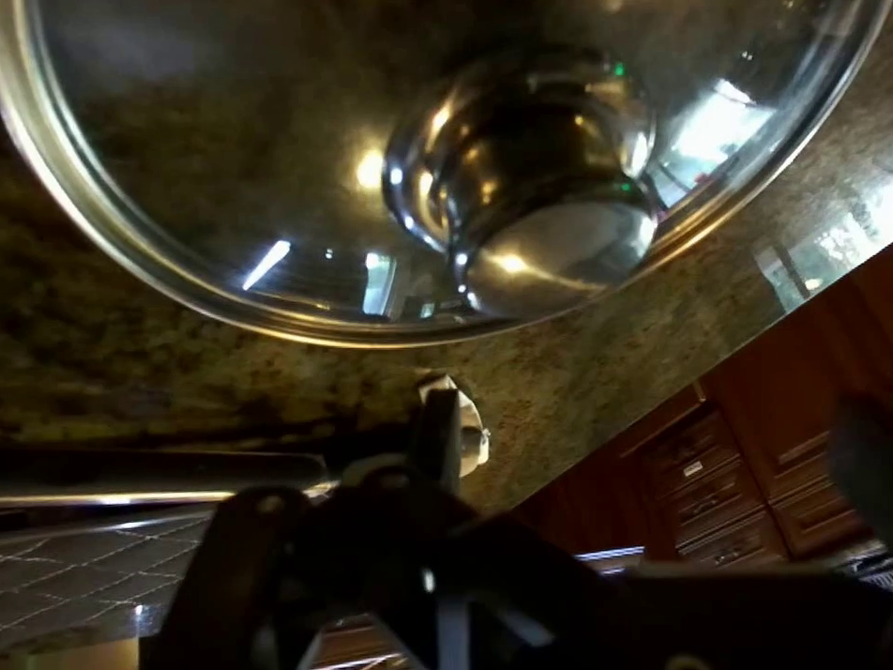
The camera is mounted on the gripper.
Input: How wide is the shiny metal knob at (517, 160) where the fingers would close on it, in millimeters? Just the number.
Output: 54
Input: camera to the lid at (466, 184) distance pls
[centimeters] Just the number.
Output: 13.6
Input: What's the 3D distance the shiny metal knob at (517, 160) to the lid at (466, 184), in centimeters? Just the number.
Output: 1.1
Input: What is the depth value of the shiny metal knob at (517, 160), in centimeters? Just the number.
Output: 13.3
